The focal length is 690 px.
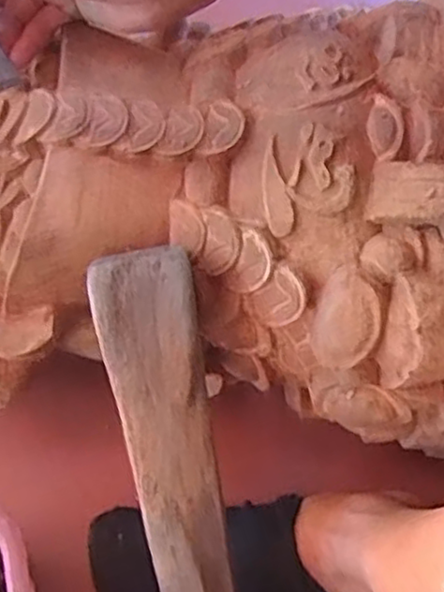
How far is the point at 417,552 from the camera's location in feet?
1.02

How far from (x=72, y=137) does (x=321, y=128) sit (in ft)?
0.42

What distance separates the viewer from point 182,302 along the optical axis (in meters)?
0.34

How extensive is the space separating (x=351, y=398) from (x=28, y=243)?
0.19 meters

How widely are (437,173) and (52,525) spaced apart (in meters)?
0.33

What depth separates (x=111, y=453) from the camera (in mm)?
494

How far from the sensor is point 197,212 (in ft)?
1.17

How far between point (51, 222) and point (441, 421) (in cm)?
23.2

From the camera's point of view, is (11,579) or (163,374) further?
(11,579)

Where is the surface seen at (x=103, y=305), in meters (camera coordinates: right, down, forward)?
(-0.059, 0.004, 0.337)

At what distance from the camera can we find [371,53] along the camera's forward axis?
1.326 ft

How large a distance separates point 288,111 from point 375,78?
0.188 feet

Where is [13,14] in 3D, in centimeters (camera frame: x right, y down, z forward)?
(-12.3, -16.6, 38.7)

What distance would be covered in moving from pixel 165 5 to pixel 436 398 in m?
0.26

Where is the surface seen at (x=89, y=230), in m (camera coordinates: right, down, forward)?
(-0.070, -0.035, 0.358)

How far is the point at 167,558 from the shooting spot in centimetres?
36.8

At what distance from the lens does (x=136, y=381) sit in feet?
1.14

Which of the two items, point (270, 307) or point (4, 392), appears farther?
point (4, 392)

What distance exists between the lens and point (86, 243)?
358 millimetres

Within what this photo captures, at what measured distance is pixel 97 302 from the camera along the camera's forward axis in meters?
0.34
